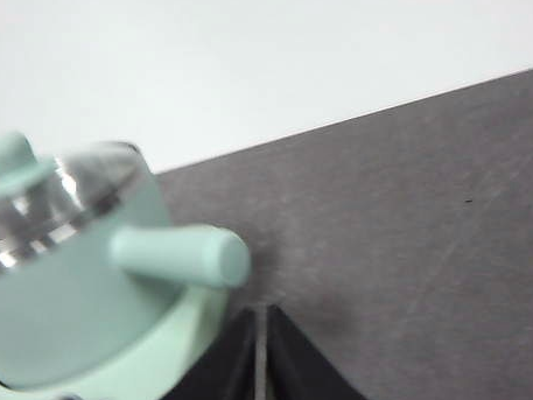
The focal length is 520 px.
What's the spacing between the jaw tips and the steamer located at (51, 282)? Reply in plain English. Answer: Something like 211 millimetres.
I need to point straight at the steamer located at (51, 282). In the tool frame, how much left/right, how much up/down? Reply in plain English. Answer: Shift 117 millimetres to the left and 80 millimetres down.
